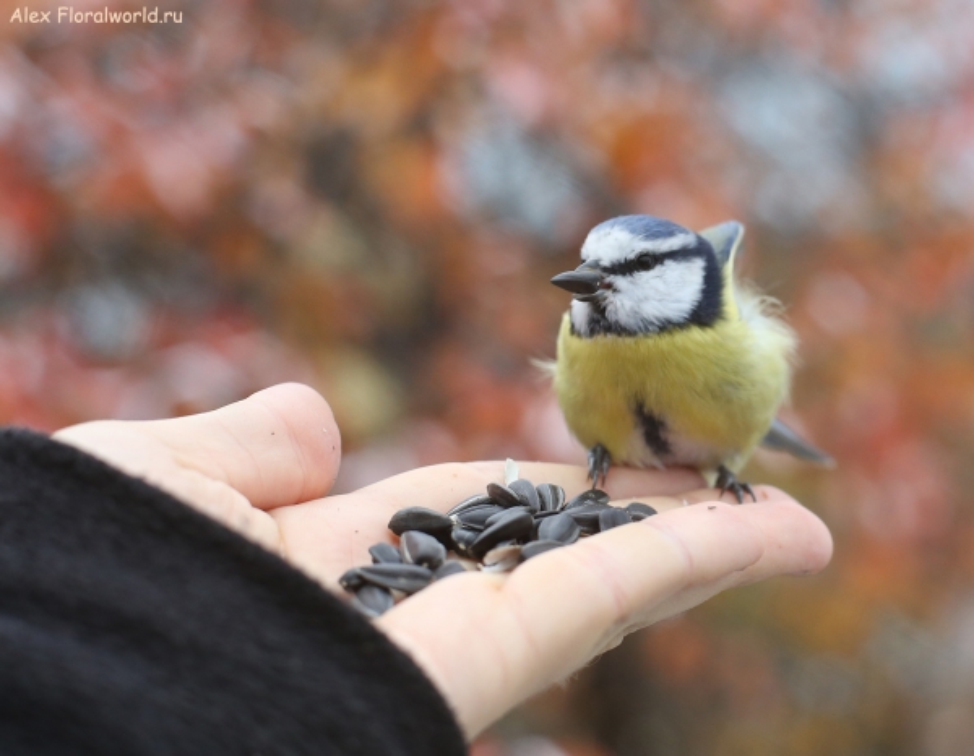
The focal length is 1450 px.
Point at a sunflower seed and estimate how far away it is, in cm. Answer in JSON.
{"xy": [398, 576], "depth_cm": 21.6}
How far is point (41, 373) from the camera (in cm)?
29.6
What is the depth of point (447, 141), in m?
0.334
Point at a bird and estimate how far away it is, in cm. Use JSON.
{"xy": [671, 354], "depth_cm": 27.9}
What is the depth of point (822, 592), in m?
0.347
